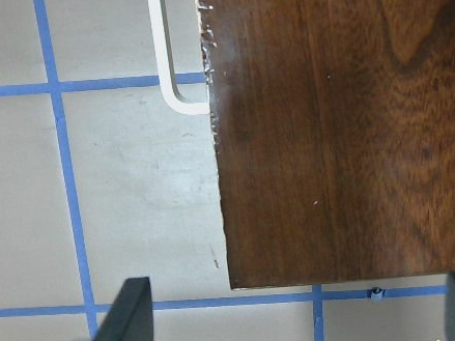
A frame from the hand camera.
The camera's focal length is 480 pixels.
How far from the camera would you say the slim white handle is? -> 30.4 centimeters
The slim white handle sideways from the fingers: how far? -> Left by 6.7 centimeters
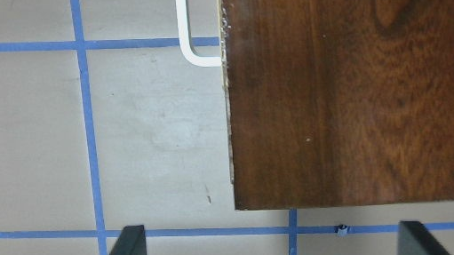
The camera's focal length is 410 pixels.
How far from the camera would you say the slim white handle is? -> 31.5 centimeters
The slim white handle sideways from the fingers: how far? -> Left by 4.0 centimeters
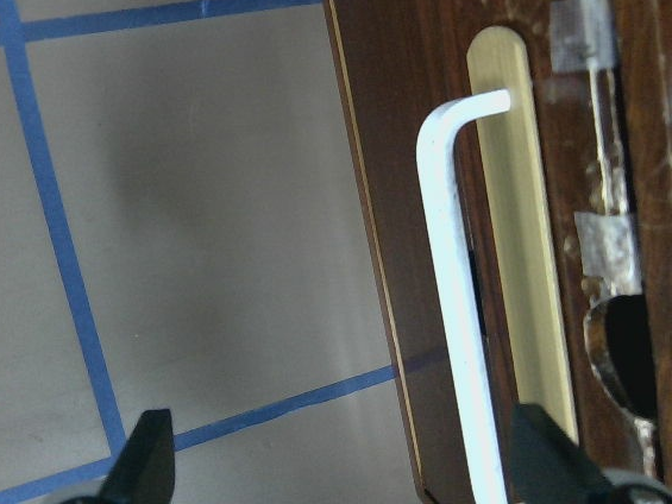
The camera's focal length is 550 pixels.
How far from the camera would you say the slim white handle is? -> 17.9 centimeters
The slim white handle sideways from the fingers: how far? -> Right by 3.5 centimeters
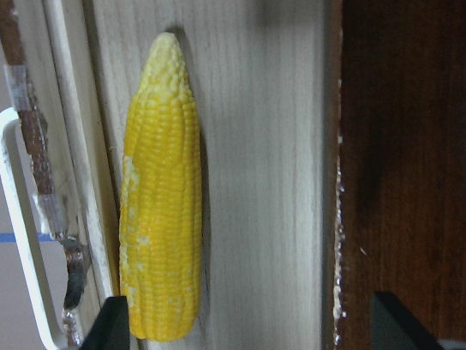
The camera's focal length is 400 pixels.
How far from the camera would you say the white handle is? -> 22.0 centimeters
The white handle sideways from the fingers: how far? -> Left by 12.9 centimeters
